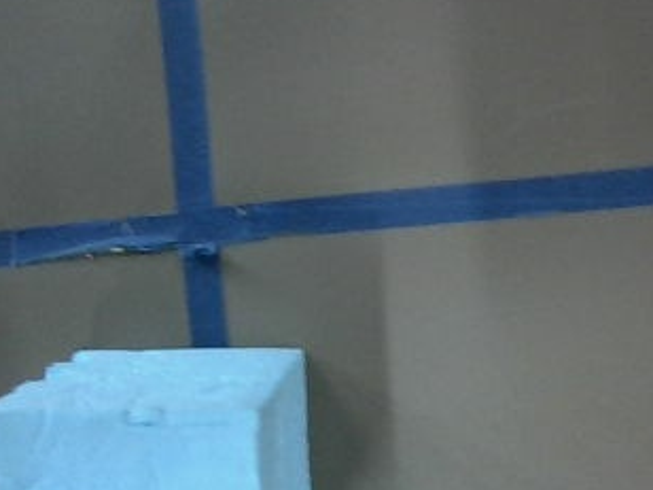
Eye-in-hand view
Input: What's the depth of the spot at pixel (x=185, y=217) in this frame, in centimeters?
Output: 25.6
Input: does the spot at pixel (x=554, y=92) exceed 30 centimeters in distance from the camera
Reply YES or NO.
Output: NO
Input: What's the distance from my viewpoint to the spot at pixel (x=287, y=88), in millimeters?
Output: 249
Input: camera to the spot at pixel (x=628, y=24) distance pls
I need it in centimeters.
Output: 23.5
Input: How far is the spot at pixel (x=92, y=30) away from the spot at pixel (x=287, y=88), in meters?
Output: 0.051
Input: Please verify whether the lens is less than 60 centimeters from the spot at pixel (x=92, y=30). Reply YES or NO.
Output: YES
